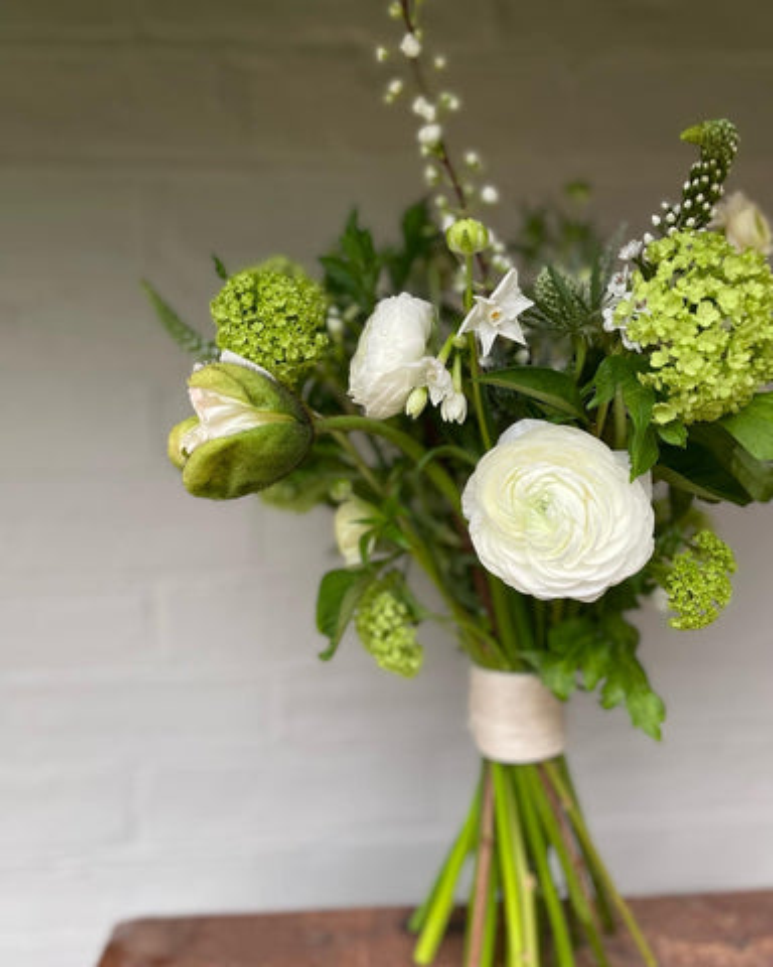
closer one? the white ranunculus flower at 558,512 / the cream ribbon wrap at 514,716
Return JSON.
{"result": "white ranunculus flower"}
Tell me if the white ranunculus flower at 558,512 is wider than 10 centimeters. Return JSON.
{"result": false}
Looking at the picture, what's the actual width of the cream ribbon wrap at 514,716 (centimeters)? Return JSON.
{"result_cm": 4.1}
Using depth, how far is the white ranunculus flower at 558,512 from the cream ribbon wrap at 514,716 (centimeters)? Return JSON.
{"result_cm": 14.5}
